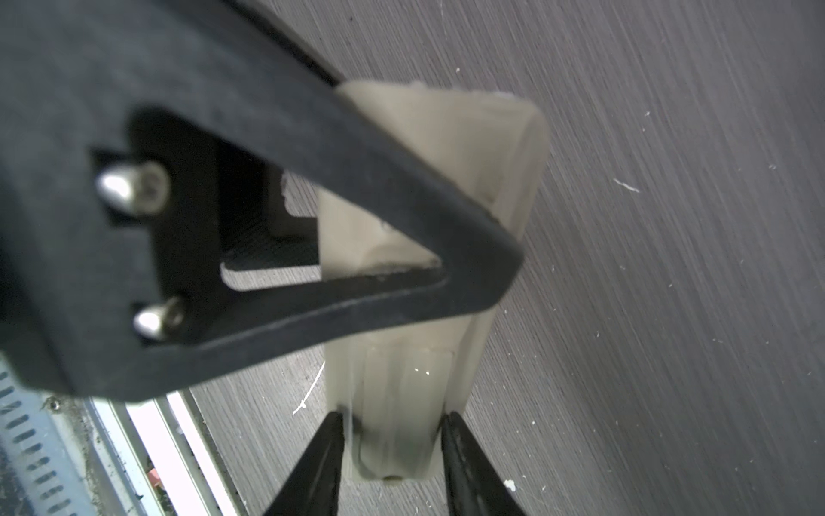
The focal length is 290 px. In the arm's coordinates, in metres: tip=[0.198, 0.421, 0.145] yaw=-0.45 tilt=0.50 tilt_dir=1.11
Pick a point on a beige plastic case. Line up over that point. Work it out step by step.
Beige plastic case: at (392, 450)
Going straight down, the gripper lands at: (390, 426)
Gap right in the image ~ 0.000 m
Gap up in the image ~ -0.005 m
Image right, in the arm's axes = (cos(yaw), sin(yaw)) = (cos(-0.45), sin(-0.45)) = (0.900, -0.435)
Image up, in the arm's axes = (-sin(yaw), cos(yaw)) = (0.435, 0.900)
Move = gap right * image right + gap up * image up = 0.000 * (0.900, -0.435) + (-0.005) * (0.435, 0.900) = (-0.002, -0.005) m
Goal = tip + move = (0.198, 0.421) + (-0.002, -0.005) = (0.196, 0.416) m
Distance to move = sqrt((-0.002)**2 + (-0.005)**2) = 0.005 m
Lined up before moving (within 0.02 m)? 0.005 < 0.02, so yes
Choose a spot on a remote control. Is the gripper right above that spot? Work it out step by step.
Remote control: at (446, 147)
Going straight down, the gripper lands at: (390, 426)
Gap right in the image ~ 0.010 m
Gap up in the image ~ 0.068 m
Image right, in the arm's axes = (cos(yaw), sin(yaw)) = (cos(-0.45), sin(-0.45)) = (0.900, -0.435)
Image up, in the arm's axes = (-sin(yaw), cos(yaw)) = (0.435, 0.900)
Move = gap right * image right + gap up * image up = 0.010 * (0.900, -0.435) + 0.068 * (0.435, 0.900) = (0.039, 0.057) m
Goal = tip + move = (0.198, 0.421) + (0.039, 0.057) = (0.237, 0.478) m
Distance to move = sqrt(0.039**2 + 0.057**2) = 0.069 m
Lined up (within 0.02 m)? 0.069 >= 0.02, so no
